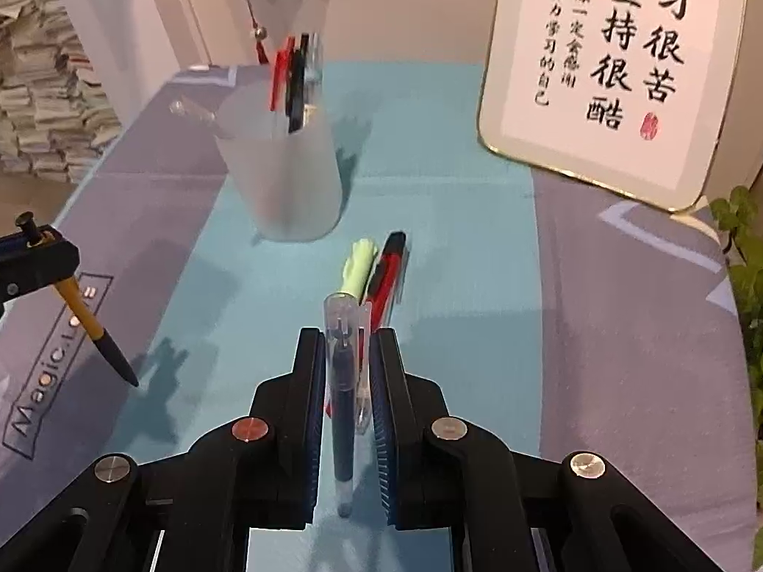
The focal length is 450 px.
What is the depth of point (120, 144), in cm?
45.4
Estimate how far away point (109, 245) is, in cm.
35.5
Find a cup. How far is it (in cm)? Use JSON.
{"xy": [285, 176], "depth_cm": 27.9}
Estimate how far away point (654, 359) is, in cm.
22.1
